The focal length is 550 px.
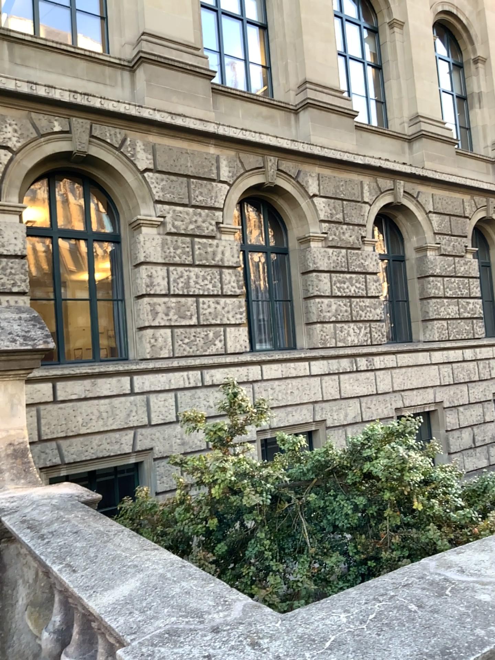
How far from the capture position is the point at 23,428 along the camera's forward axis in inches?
136

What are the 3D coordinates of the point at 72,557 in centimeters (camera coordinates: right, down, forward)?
(-58, 78, 182)

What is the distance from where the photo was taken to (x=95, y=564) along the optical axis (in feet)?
5.65

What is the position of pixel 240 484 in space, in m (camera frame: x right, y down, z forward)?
(-0.03, 0.82, 2.80)

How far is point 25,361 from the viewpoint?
11.3 ft

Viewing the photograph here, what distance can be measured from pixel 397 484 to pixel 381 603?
146cm

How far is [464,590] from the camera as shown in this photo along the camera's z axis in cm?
140

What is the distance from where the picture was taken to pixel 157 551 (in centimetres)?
177

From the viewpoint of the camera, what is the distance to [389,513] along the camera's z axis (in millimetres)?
2803

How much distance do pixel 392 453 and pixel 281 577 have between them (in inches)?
32.0

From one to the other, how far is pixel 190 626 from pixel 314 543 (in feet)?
5.88

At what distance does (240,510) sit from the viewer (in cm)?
298

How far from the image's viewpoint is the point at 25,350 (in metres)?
3.44

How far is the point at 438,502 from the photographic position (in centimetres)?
287

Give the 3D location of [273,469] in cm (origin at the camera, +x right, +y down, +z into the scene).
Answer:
(14, 79, 295)
